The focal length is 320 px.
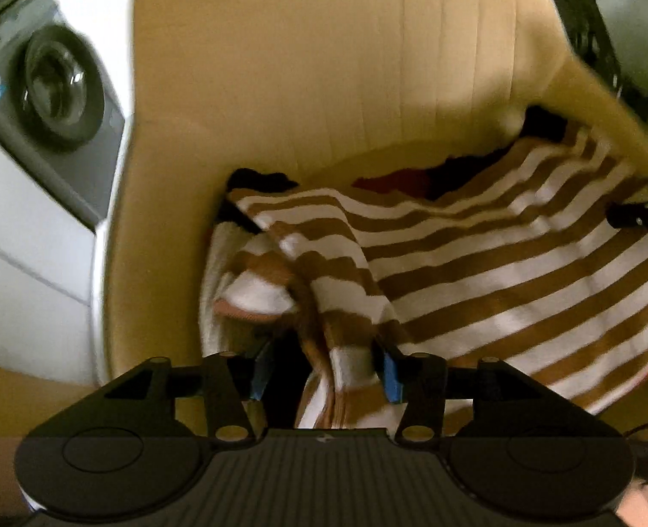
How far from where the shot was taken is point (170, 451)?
50mm

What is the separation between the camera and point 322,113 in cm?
27.8

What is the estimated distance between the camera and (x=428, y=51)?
25.8 centimetres

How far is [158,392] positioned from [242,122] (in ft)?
0.79

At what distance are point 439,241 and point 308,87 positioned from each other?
17.9 cm

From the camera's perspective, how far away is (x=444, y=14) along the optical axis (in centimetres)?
23.5

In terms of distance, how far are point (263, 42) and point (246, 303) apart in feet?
0.74

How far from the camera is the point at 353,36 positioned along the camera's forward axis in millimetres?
240

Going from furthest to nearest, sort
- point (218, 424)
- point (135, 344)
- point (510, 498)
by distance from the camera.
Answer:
point (135, 344) → point (218, 424) → point (510, 498)

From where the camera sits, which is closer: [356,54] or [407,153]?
[356,54]

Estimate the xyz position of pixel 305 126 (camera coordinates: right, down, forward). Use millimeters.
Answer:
(-18, -128, 281)

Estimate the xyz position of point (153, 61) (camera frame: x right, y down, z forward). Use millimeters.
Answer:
(-147, -173, 204)

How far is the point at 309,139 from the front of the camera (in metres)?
0.29

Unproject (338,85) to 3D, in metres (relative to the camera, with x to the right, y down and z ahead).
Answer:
(0.014, -0.166, 0.265)

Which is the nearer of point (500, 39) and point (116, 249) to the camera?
point (116, 249)

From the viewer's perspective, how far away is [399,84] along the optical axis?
10.80 inches

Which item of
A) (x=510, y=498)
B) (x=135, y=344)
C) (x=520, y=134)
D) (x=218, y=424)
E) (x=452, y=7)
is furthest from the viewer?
(x=520, y=134)

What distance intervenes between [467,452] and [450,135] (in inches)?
13.14

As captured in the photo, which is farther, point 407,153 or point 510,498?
point 407,153

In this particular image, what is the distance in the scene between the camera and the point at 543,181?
0.24 m

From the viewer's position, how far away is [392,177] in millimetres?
324

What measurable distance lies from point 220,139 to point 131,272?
138 millimetres

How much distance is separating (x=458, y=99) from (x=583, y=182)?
0.16 m
